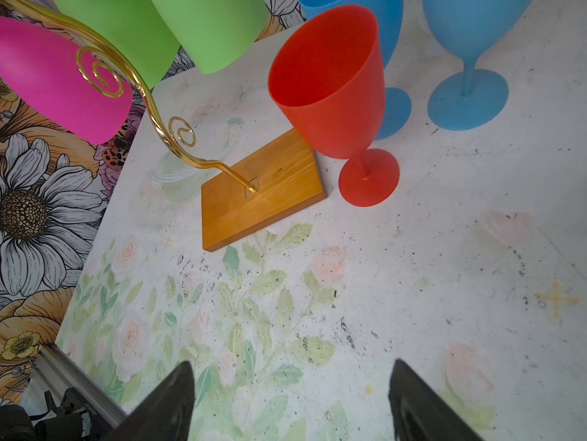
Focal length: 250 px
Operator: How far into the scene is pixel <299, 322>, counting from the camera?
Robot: 29.7 cm
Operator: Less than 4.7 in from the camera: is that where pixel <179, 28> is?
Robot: No
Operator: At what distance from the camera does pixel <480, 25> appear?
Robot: 19.1 cm
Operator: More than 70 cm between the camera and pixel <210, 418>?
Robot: No
